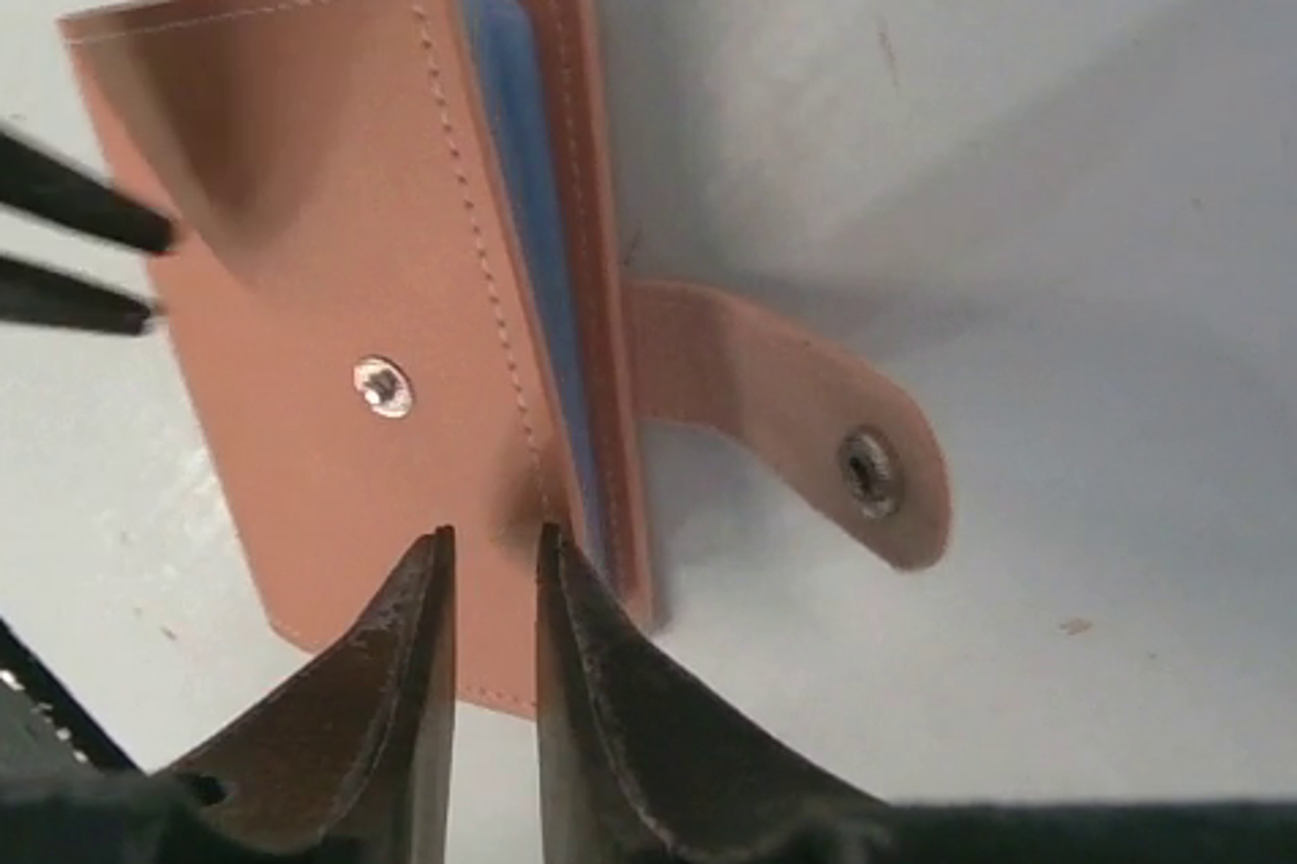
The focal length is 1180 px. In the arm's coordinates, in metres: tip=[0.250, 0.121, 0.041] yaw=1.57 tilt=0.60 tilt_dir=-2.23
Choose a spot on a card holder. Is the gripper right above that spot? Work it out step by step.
Card holder: at (347, 110)
Where the gripper would land: (567, 476)
Gap right in the image ~ -0.022 m
Gap up in the image ~ 0.052 m
Image right, in the arm's axes = (cos(yaw), sin(yaw)) = (cos(1.57), sin(1.57)) = (0.001, 1.000)
Image up, in the arm's axes = (-sin(yaw), cos(yaw)) = (-1.000, 0.001)
Move = gap right * image right + gap up * image up = -0.022 * (0.001, 1.000) + 0.052 * (-1.000, 0.001) = (-0.052, -0.022) m
Goal = tip + move = (0.250, 0.121) + (-0.052, -0.022) = (0.198, 0.099) m
Length of the move = sqrt((-0.052)**2 + (-0.022)**2) = 0.056 m
Lined up (within 0.02 m)? 0.056 >= 0.02, so no
